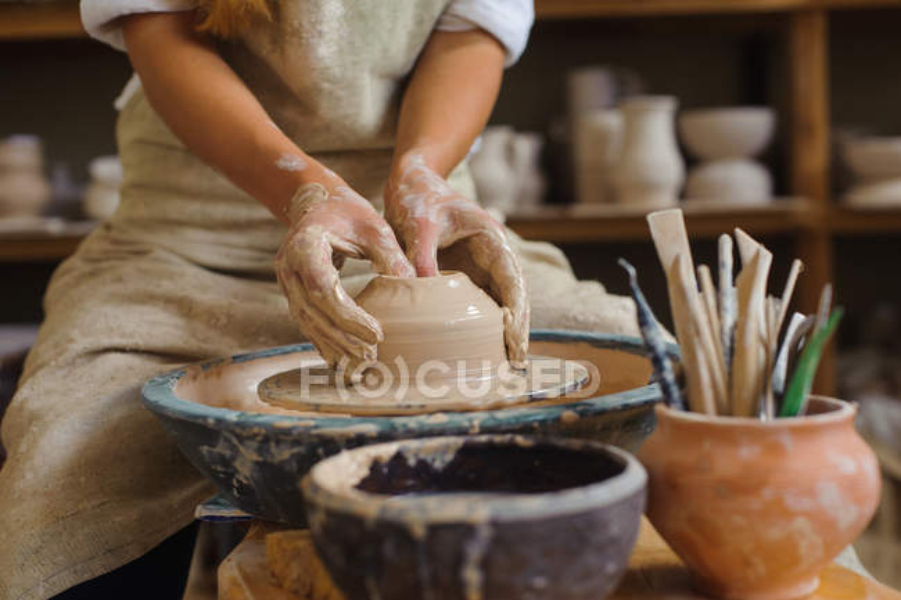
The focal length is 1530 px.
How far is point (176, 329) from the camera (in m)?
1.607
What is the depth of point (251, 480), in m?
1.185
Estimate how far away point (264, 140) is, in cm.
155.7
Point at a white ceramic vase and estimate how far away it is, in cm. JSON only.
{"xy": [649, 153], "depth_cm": 280.8}
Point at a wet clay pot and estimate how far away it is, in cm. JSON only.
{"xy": [435, 324], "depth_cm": 129.6}
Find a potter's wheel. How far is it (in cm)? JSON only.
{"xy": [420, 390], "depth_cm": 127.6}
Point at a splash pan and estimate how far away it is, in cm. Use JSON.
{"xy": [305, 438], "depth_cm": 113.0}
